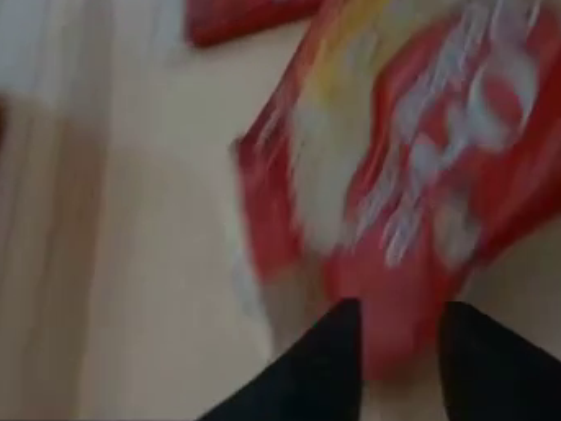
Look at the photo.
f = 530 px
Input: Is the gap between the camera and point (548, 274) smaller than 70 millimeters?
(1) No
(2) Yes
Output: 1
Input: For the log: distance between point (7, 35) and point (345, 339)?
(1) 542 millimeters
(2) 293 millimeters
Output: 2
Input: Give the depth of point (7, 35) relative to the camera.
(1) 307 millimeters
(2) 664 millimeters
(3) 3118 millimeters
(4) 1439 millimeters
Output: 1
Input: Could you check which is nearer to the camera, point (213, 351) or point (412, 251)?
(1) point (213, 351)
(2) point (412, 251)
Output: 2
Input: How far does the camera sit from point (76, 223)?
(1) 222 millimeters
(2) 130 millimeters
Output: 1
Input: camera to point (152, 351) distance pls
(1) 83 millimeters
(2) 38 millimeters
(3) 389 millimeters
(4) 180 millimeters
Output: 4
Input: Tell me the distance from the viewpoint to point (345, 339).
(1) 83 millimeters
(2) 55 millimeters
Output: 1
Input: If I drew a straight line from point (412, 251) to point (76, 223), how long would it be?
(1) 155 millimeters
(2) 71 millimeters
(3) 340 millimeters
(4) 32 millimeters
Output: 1
